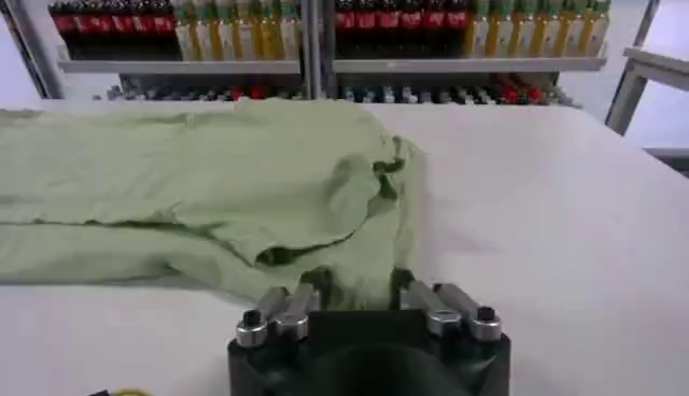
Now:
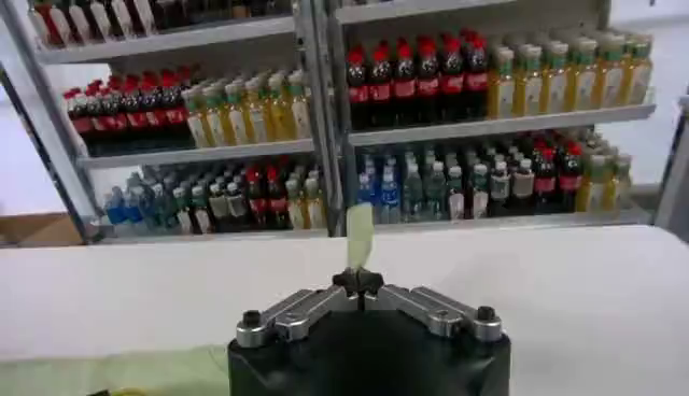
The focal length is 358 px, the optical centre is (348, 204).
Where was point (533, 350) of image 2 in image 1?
[466, 153]
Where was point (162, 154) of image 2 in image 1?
[146, 63]
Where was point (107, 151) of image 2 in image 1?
[89, 54]
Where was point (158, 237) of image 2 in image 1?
hidden
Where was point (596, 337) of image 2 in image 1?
[511, 150]
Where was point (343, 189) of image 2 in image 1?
hidden
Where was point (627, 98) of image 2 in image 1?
[584, 50]
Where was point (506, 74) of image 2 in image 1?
[483, 16]
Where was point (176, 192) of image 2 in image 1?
hidden
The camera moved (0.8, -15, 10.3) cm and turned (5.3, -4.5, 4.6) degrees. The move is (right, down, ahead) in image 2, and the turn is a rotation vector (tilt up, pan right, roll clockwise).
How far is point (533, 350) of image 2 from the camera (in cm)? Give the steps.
In image 1: (466, 153)
Lens distortion: small
With the camera's turn undone = (466, 153) rotated by (-5.3, 4.5, -4.6) degrees = (493, 175)
Parallax in y = 175 − 350 = -175 px
Pixels from centre = 175 − 204 = -29 px
Depth = (focal length × move down − pixels from centre × move ahead) ÷ parallax = (358 × (-15) − (-29) × 10.3) ÷ (-175) = (-5370 − (-298.7)) ÷ (-175) = -5071.3 ÷ (-175) = 29.0 cm
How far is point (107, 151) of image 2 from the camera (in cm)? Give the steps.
In image 1: (89, 54)
Lens distortion: small
With the camera's turn undone = (89, 54) rotated by (-5.3, 4.5, -4.6) degrees = (128, 116)
Parallax in y = 116 − 151 = -35 px
Pixels from centre = 116 − 204 = -88 px
Depth = (focal length × move down − pixels from centre × move ahead) ÷ parallax = (358 × (-15) − (-88) × 10.3) ÷ (-35) = (-5370 − (-906.4)) ÷ (-35) = -4463.6 ÷ (-35) = 127.5 cm
